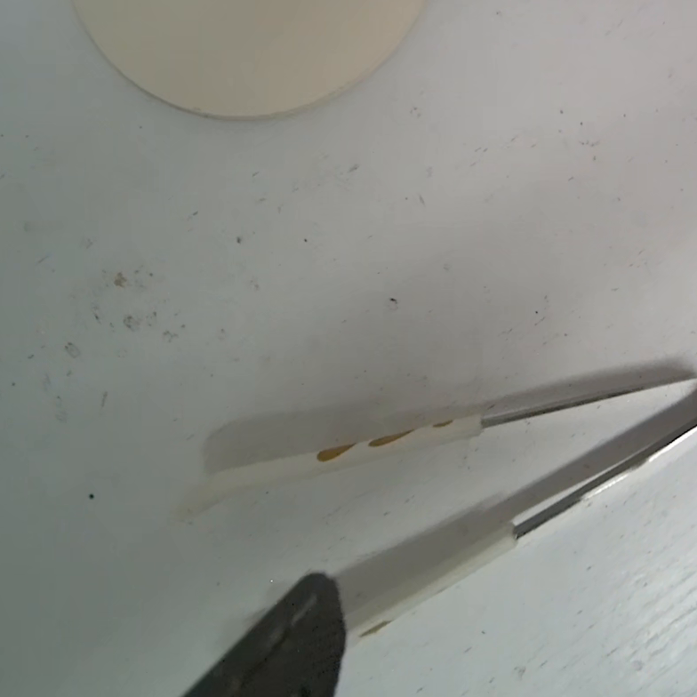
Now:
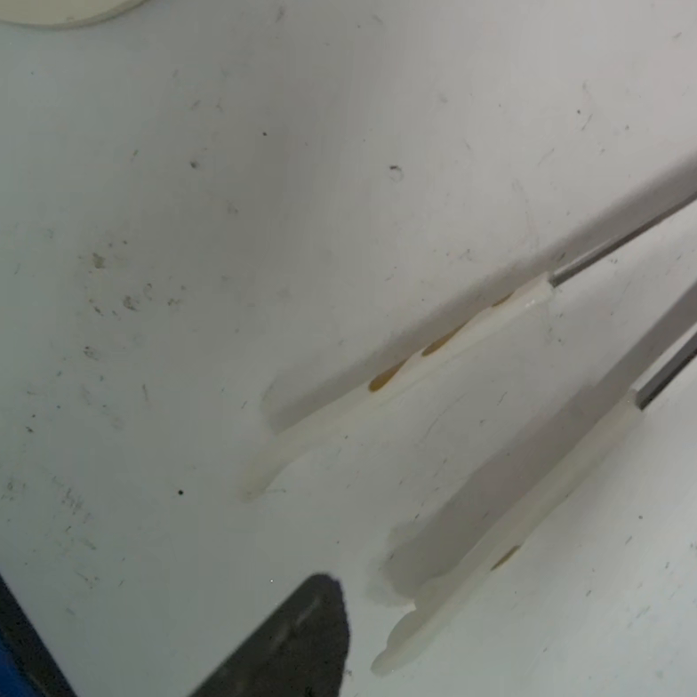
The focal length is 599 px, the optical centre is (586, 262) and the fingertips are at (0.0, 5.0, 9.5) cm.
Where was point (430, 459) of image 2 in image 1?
[333, 532]
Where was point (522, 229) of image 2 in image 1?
[470, 377]
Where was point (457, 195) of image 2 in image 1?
[432, 335]
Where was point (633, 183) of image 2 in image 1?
[558, 374]
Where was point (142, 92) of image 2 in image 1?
[223, 175]
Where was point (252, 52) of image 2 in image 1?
[321, 183]
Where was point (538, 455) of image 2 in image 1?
[422, 555]
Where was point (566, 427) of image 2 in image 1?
[451, 537]
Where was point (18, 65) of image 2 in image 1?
[132, 118]
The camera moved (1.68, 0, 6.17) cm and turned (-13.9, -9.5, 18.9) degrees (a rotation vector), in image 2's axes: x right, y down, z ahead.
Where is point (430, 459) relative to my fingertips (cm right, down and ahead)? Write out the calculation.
Match in image 1: (333, 532)
Lens distortion: small, but non-square pixels can throw off triangulation
Estimated depth ≈ 17.0 cm
Right of the camera ≈ -4.4 cm
Down from the camera ≈ 5.2 cm
Offset = (right, down, depth) − fingertips = (-4.4, 5.2, 17.0) − (0.0, 5.0, 9.5) = (-4.4, 0.2, 7.5) cm
If I closed now, would that point be between the fingertips? no
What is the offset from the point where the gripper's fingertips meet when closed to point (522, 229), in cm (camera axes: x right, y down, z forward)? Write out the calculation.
Match in image 1: (470, 377)
Lens distortion: small
Without the rotation = (470, 377) rotated by (13.9, 9.5, -18.9) degrees = (589, 246)
Shift in x = 589 − 522 = 67 px
Pixels from centre = 589 − 586 = 3 px
Depth = (focal length × move right − pixels from centre × move ahead) / shift = (599 × 1.68 − 3 × 6.17) / 67 = (1006.32 − 18.51) / 67 = 987.81 / 67 = 14.7 cm
Right of the camera = (x − centre x) × depth / focal length = (522 − 586) × 14.7 / 599 = -1.6 cm
Down from the camera = (y − centre y) × depth / focal length = (229 − 262) × 14.7 / 599 = -0.8 cm
Offset = (right, down, depth) − fingertips = (-1.6, -0.8, 14.7) − (0.0, 5.0, 9.5) = (-1.6, -5.8, 5.2) cm
If I closed now, would that point be between the fingertips? no
